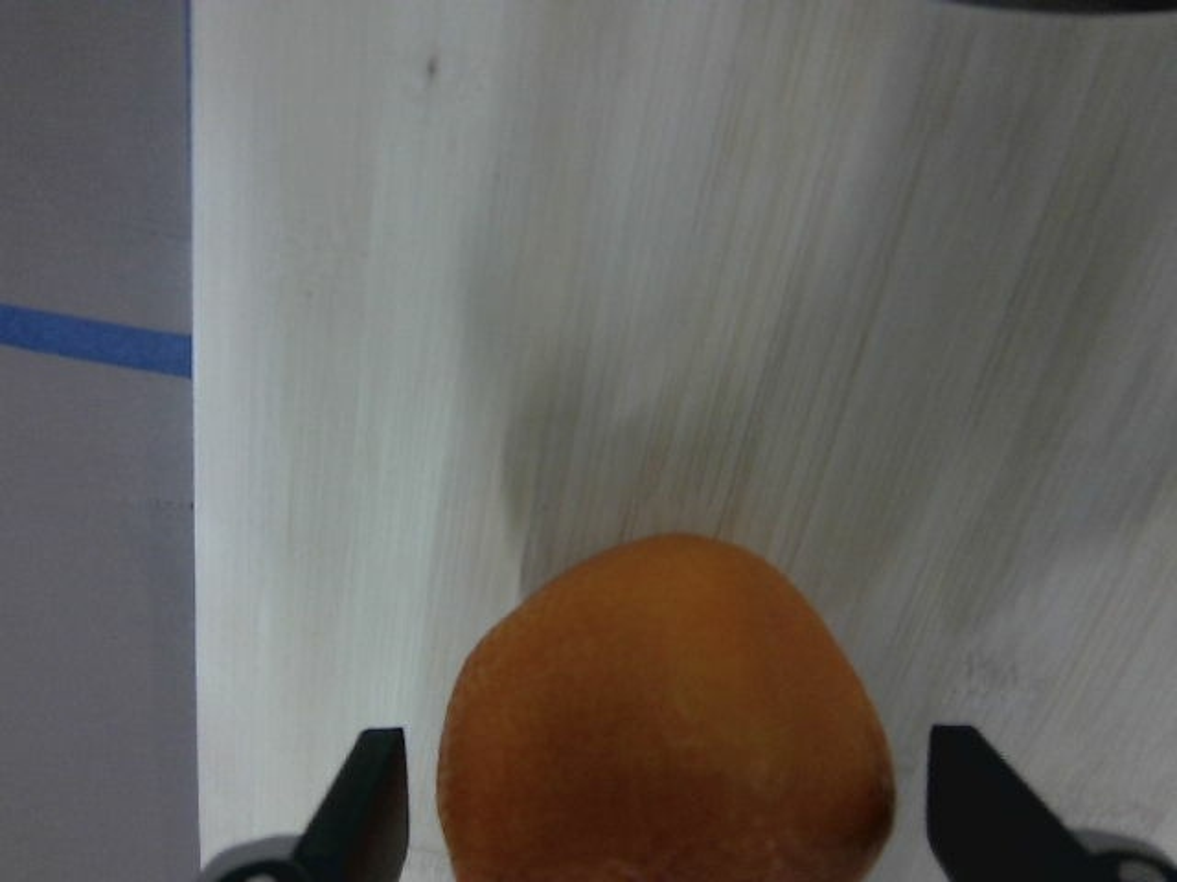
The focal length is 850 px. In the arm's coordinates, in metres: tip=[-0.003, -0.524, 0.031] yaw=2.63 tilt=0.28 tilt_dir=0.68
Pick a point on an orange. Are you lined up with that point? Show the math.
Orange: at (664, 721)
Where the gripper would land: (664, 656)
Offset right in the image: about 0.001 m
Offset up in the image: about 0.031 m, ignoring height (the point only appears below the landing spot because of the viewpoint)
Image right, in the arm's axes = (cos(yaw), sin(yaw)) = (cos(2.63), sin(2.63)) = (-0.872, 0.490)
Image up, in the arm's axes = (-sin(yaw), cos(yaw)) = (-0.490, -0.872)
Move = offset right * image right + offset up * image up = 0.001 * (-0.872, 0.490) + 0.031 * (-0.490, -0.872) = (-0.016, -0.027) m
New position = tip + move = (-0.003, -0.524) + (-0.016, -0.027) = (-0.019, -0.551) m
Distance to move = sqrt((-0.016)^2 + (-0.027)^2) = 0.031 m
Lined up (within 0.02 m)? 0.031 >= 0.02, so no
